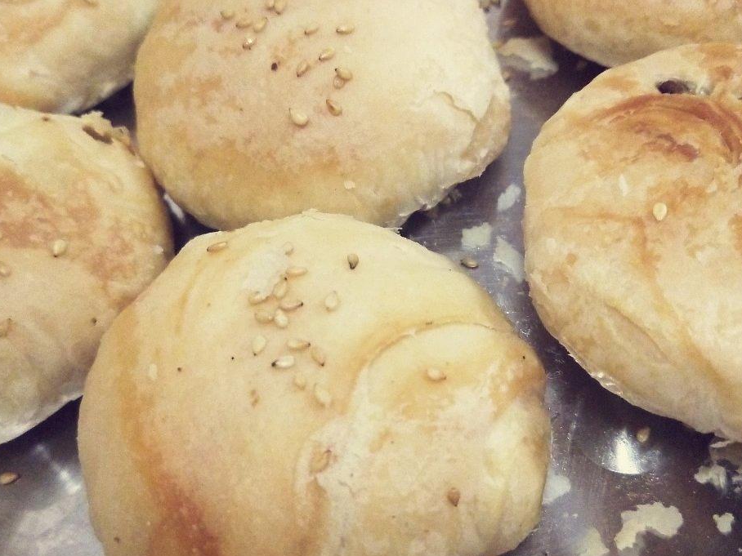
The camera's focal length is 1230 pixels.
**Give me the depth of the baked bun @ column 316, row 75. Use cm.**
Roughly 21.5 cm.

